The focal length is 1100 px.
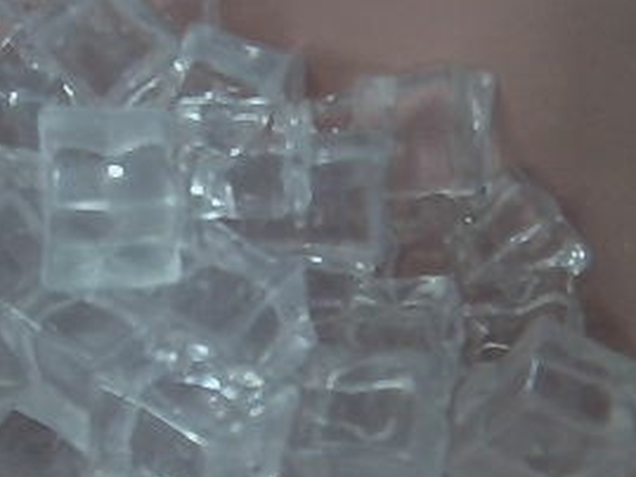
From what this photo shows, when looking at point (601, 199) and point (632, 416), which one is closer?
point (632, 416)

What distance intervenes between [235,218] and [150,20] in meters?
0.049

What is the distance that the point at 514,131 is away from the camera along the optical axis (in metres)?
0.223

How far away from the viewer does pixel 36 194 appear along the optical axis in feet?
0.619

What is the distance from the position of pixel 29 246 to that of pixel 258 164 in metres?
0.042

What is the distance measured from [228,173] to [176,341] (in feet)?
0.102

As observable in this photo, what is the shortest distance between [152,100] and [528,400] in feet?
0.287

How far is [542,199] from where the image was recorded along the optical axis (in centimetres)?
21.3

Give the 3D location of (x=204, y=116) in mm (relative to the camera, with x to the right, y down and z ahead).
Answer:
(-19, -21, 191)

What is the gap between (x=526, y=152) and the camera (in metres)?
0.222

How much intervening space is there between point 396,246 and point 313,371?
37mm

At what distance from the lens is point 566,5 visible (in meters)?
0.213

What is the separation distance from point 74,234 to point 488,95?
8.7 cm

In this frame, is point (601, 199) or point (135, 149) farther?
point (601, 199)

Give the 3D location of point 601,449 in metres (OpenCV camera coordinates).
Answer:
(0.044, 0.034, 0.179)

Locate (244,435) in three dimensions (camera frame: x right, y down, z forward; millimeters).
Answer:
(-11, 31, 173)

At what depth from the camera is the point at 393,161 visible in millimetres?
218

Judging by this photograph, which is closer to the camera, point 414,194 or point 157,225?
point 157,225

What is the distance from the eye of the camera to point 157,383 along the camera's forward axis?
0.175 metres

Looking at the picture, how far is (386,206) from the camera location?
0.212 meters

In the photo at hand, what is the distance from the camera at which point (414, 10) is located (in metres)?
0.229
